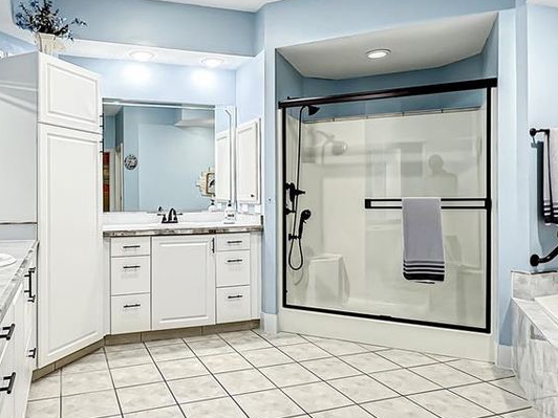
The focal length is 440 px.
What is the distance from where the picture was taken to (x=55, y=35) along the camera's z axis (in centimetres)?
255

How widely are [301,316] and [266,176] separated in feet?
3.74

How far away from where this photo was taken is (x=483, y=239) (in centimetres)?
339

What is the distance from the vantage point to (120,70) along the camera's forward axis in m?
3.47

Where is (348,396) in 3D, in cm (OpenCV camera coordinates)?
(35, 102, 257)

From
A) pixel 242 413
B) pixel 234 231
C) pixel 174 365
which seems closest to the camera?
pixel 242 413

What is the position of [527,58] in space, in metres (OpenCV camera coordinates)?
(1.45, -0.92, 2.97)

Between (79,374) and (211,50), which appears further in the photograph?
(211,50)

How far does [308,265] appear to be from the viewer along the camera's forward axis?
3730mm

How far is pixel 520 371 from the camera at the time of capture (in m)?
2.92

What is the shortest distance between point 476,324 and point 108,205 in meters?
2.78

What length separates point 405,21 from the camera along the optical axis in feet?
10.5

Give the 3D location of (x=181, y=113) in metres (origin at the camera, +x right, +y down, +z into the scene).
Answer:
(-0.86, -0.84, 3.70)

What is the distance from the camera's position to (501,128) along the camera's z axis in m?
3.13

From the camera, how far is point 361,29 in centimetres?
329

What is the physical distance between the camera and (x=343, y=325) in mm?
3525

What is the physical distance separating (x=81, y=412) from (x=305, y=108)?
2.71 meters

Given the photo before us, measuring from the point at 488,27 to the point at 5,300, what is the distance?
346 cm

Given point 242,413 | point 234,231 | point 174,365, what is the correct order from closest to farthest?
point 242,413 → point 174,365 → point 234,231

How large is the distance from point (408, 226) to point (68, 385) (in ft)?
8.31

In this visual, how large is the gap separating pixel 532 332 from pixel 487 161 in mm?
1196

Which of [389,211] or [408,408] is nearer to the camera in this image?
[408,408]
